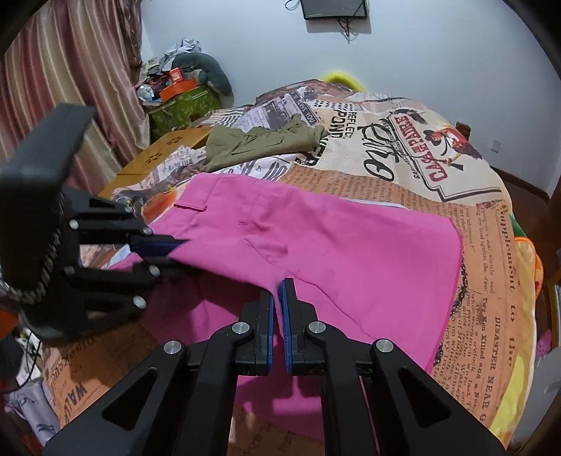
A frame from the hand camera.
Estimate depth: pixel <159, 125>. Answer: 1433 millimetres.
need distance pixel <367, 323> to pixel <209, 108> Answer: 1818 millimetres.
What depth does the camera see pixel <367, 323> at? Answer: 149 millimetres.
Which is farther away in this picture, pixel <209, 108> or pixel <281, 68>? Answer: Pixel <209, 108>.
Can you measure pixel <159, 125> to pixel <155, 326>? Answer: 1807 millimetres.
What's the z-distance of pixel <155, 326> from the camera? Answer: 149 millimetres.
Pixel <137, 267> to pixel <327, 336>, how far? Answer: 124 millimetres.
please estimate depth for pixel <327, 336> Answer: 73 millimetres.
